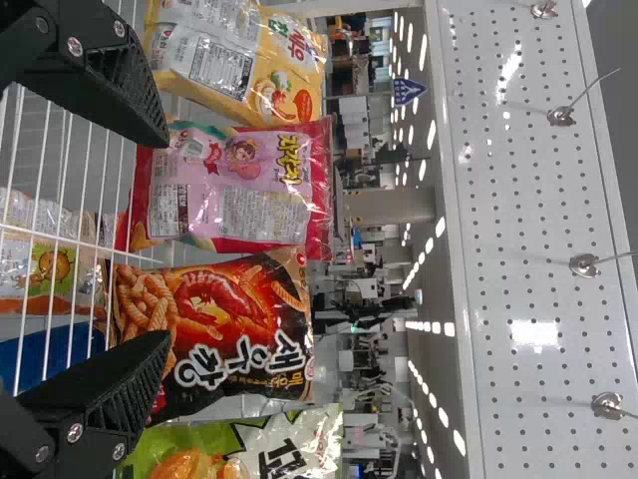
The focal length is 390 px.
Tell me the distance from the camera to the Jagalchi snack near 240,190. Roughly is fine.
=> 431 mm
Tell me the distance from the camera to the black shrimp bag near 225,328. Roughly is fine.
=> 388 mm
Let me know the depth of the spot at pixel 268,54. Roughly is fine.
=> 473 mm
Looking at this photo, what's the depth of the spot at pixel 473,280? Roughly is fine.
=> 436 mm
